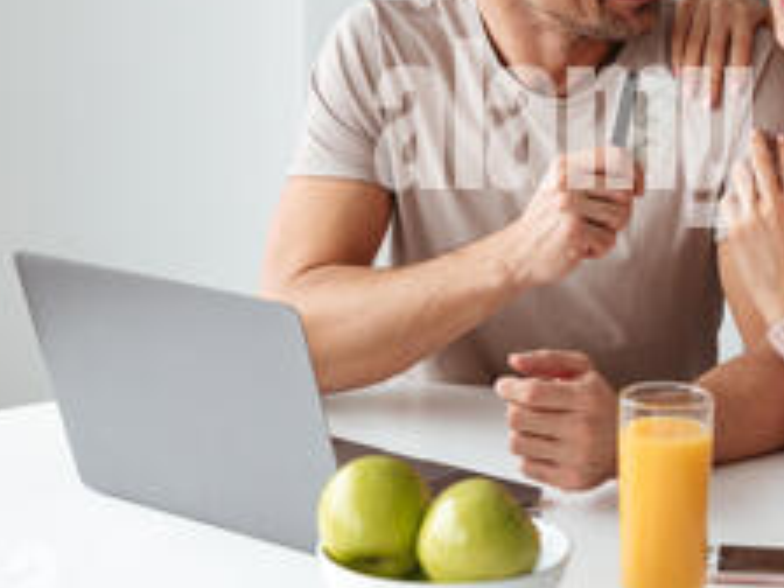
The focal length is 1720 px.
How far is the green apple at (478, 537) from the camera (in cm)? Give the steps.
Opposite edges: (417, 537), (540, 537)
Actual size: about 7.3 cm
Size in pixels = 540 - 417 = 123 px
Depth = focal length * actual size / size in pixels = 1720 * 7.3 / 123 = 102.1 cm
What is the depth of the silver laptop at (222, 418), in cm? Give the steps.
Opposite edges: (43, 354), (386, 451)
Actual size: about 25.8 cm
Size in pixels = sqrt((386 - 43)^2 + (451 - 354)^2) = 356 px
Depth = focal length * actual size / size in pixels = 1720 * 25.8 / 356 = 124.7 cm
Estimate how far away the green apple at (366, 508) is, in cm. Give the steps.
Opposite edges: (373, 453), (373, 576)
Actual size: about 7.4 cm
Size in pixels = 576 - 453 = 123 px
Depth = focal length * actual size / size in pixels = 1720 * 7.4 / 123 = 103.5 cm
